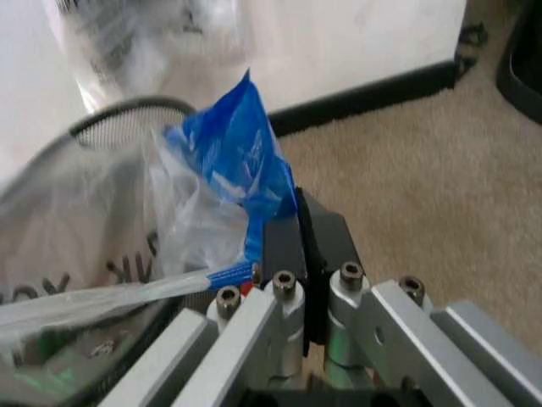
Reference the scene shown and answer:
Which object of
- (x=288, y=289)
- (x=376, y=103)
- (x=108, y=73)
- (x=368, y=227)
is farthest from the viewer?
(x=376, y=103)

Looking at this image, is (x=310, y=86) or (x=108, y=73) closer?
(x=108, y=73)

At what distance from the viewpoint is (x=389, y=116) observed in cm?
55.4

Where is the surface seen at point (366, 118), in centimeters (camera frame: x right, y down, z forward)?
(20.0, -13.7, 56.5)

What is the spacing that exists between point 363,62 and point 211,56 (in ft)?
0.918

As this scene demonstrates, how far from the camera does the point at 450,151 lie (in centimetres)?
48.7

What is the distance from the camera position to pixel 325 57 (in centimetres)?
49.8

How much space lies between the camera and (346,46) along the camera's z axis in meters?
0.490

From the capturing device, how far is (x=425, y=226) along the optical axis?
1.423 feet

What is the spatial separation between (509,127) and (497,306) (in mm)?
270

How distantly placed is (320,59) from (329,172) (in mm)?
156

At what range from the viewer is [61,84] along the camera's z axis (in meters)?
0.494

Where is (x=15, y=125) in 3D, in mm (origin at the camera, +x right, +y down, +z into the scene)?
(-502, -121, 537)

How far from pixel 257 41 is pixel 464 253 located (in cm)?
41.2

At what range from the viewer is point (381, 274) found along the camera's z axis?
416 millimetres

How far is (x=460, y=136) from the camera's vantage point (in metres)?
0.498

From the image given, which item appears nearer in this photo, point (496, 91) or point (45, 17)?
point (45, 17)

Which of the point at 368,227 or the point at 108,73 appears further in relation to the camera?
the point at 368,227

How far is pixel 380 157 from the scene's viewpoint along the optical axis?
1.691ft

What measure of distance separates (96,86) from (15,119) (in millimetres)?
259

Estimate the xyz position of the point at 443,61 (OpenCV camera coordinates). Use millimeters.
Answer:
(335, -209, 522)

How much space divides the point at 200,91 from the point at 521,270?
54.0cm

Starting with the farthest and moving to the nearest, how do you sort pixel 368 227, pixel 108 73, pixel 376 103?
1. pixel 376 103
2. pixel 368 227
3. pixel 108 73
